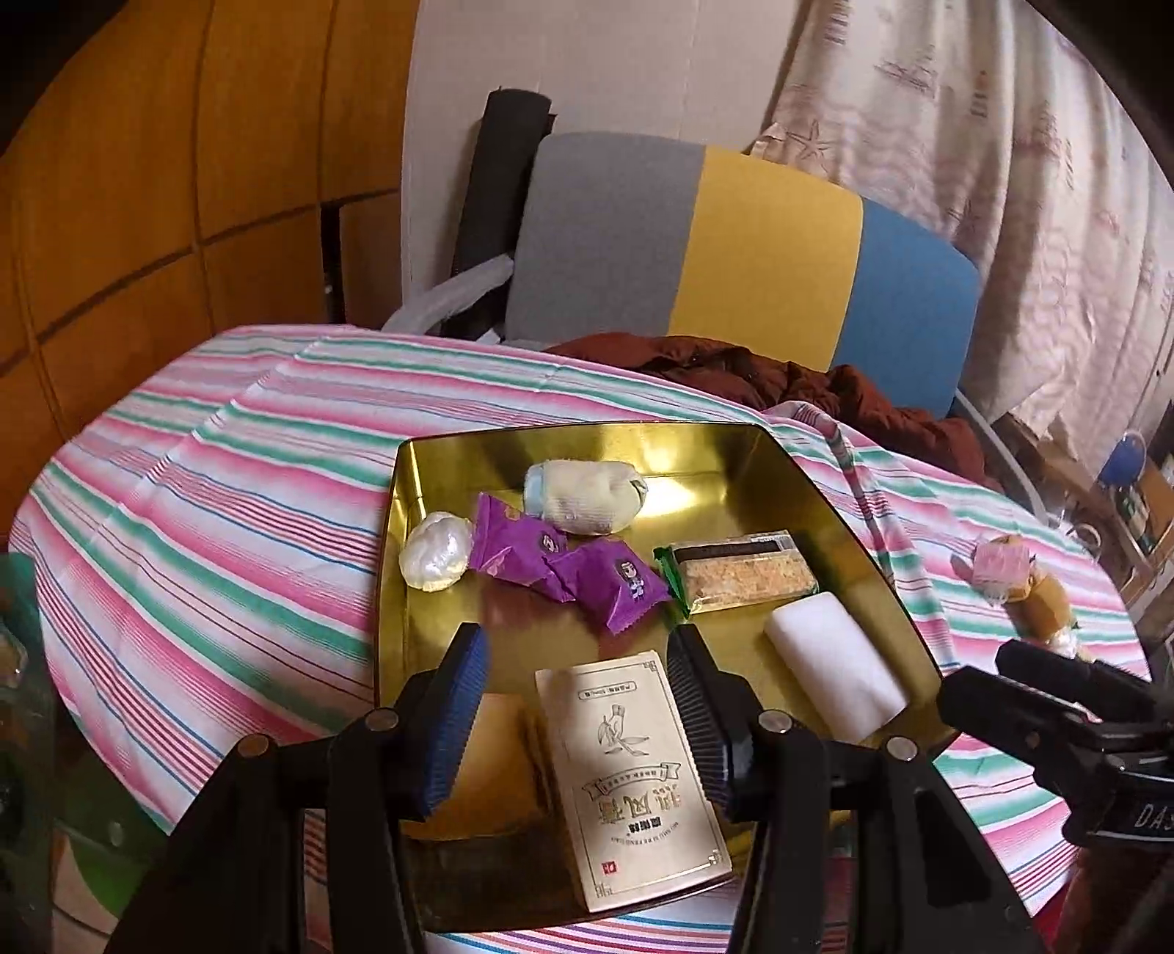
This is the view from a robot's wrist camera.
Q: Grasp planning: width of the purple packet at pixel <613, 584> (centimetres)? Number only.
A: 5.2
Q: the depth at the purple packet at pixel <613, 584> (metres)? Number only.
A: 0.239
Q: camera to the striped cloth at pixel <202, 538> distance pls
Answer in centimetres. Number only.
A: 25.9
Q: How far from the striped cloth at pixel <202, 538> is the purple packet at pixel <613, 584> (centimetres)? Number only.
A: 31.0
